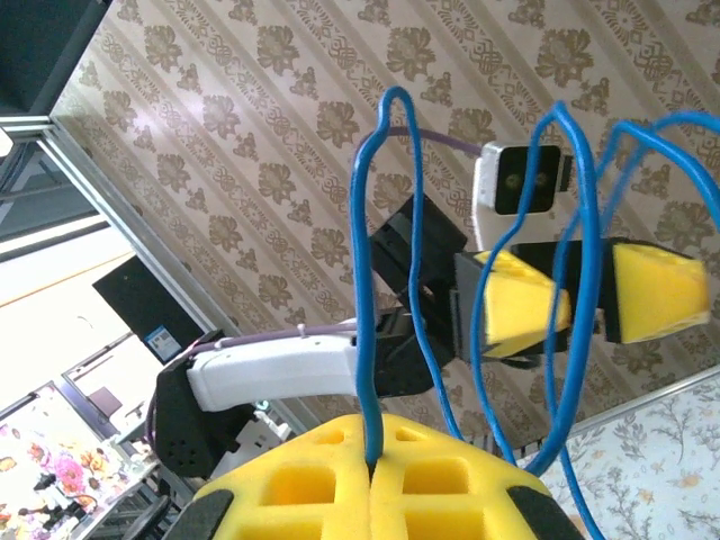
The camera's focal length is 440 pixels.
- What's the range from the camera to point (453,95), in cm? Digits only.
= 59.3
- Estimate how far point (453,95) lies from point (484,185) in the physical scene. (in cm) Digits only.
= 36.5
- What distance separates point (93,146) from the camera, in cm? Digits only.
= 78.2
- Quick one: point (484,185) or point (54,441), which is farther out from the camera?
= point (54,441)
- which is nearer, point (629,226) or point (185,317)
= point (629,226)
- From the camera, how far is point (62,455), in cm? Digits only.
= 301.3
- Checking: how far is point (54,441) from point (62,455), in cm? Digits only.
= 11.0
